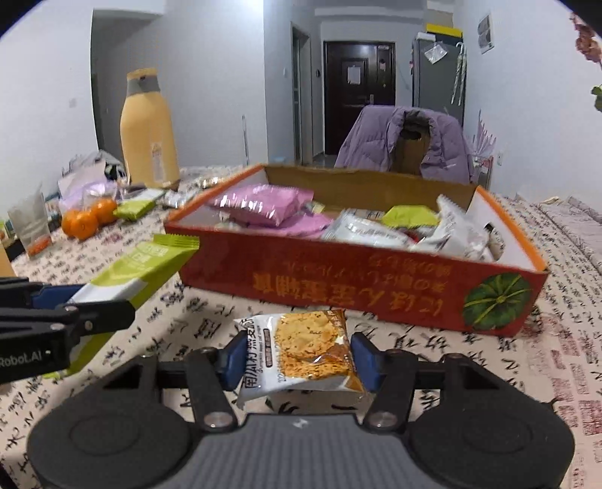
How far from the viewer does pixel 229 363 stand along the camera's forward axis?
0.10m

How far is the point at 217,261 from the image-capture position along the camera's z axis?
230 millimetres

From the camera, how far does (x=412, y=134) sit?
102.0cm

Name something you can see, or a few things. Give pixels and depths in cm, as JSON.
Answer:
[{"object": "box", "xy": [357, 282], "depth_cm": 20.2}, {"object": "bar", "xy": [139, 271], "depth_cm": 16.8}]

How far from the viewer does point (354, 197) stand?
0.39 m

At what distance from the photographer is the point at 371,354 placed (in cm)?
9.9

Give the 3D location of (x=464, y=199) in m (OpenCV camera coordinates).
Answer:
(0.230, -0.103, 0.340)

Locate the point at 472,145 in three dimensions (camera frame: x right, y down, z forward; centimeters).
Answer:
(151.2, -112.8, 196.9)

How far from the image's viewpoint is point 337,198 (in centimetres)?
40.1

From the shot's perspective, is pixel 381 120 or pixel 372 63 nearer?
pixel 381 120

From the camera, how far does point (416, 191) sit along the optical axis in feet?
1.18

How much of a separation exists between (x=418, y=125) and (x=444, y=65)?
203.3cm

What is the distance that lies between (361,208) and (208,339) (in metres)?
0.29

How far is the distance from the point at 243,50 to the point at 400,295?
117.07 inches

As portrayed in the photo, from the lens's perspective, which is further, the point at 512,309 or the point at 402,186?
the point at 402,186

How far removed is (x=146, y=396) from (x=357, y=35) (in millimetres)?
5043

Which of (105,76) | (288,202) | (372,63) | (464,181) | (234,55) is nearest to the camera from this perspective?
(288,202)

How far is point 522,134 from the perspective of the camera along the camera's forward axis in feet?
3.38
